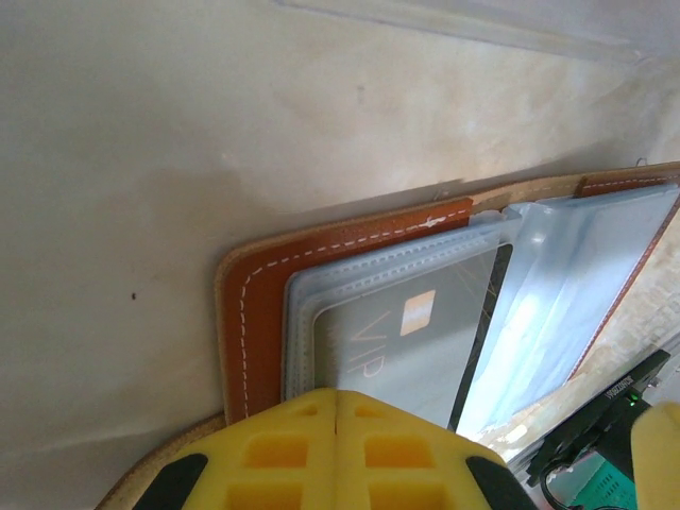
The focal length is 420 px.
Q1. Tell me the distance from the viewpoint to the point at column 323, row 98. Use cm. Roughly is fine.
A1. ~6 centimeters

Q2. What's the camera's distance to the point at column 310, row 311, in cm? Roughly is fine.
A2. ~8 centimeters

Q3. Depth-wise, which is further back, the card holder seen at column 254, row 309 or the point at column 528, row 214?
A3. the point at column 528, row 214

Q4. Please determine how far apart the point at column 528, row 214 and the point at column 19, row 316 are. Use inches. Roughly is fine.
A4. ~4 inches

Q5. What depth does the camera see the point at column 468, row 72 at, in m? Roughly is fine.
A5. ~0.08 meters

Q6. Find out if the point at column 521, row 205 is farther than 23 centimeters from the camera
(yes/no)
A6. no

